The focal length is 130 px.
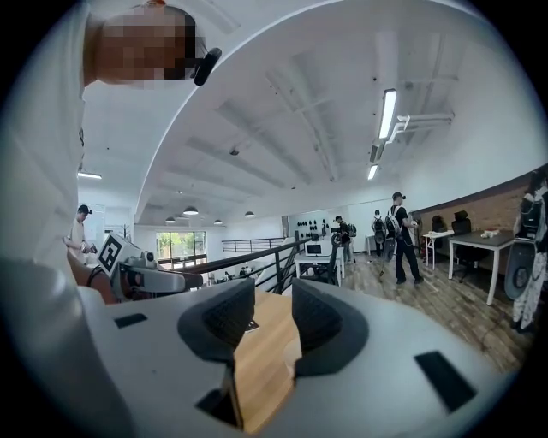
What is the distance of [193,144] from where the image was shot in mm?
2729

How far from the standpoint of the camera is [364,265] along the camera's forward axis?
3202mm

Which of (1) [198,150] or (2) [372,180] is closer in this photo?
(1) [198,150]

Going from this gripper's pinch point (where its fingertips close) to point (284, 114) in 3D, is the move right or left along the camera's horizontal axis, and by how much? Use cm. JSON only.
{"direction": "right", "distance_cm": 24.1}

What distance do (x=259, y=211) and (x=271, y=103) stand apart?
206.90 inches

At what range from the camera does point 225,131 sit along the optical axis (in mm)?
2553

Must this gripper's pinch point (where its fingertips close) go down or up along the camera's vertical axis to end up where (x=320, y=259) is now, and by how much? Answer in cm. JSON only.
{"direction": "down", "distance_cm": 65.5}

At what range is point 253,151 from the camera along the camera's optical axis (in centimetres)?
350.5

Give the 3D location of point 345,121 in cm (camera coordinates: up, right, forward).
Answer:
(207.7, 158.7, 223.9)

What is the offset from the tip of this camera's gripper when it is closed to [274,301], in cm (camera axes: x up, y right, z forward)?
(-55.1, 1.6, 71.0)

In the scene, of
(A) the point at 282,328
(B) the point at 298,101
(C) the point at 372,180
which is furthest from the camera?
(C) the point at 372,180

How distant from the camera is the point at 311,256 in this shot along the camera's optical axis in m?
2.23

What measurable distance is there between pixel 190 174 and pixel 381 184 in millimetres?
7292

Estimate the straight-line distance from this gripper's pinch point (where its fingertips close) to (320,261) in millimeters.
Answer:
2111

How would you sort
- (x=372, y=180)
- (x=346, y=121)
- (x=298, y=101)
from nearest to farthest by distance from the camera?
(x=298, y=101) < (x=346, y=121) < (x=372, y=180)

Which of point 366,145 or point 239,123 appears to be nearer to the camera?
point 239,123

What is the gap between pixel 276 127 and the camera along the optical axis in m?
2.59

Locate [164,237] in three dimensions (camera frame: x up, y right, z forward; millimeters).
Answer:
(-1136, -5830, 5717)

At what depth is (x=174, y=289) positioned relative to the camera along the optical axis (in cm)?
14.5

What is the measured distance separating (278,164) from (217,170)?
2114 millimetres

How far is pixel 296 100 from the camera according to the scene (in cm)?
173.5

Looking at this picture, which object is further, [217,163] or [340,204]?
[340,204]

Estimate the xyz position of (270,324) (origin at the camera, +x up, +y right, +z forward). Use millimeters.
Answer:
(-573, -16, 564)

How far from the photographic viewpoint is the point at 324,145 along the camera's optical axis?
308.3 cm

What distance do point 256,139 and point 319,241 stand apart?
2.65 meters

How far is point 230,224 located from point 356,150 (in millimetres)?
6326

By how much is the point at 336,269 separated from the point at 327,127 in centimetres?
293.5
